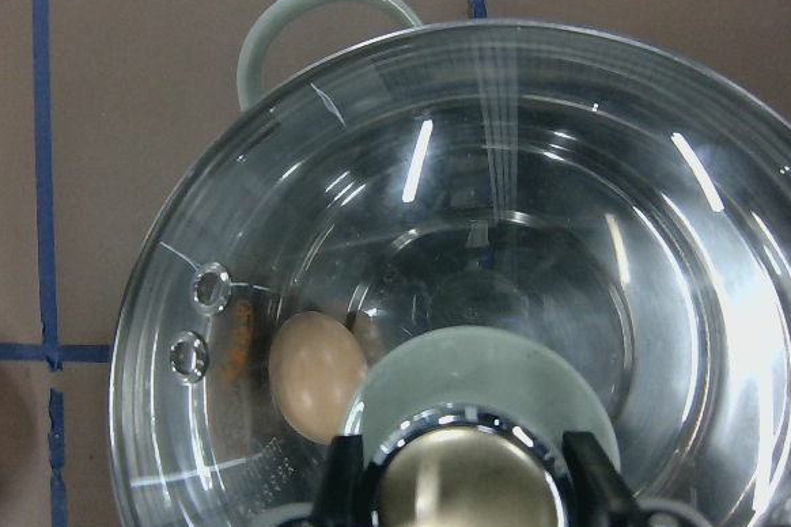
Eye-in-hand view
Question: Does the egg at pixel column 317, row 366 appear on the left or right relative to the tool tip?
A: right
B: left
Answer: B

Question: How deep is the egg at pixel column 317, row 366 relative to the fingertips, in the gripper's pointing direction?
A: 10.0 cm
B: 2.3 cm
C: 6.2 cm
D: 3.8 cm
Answer: A

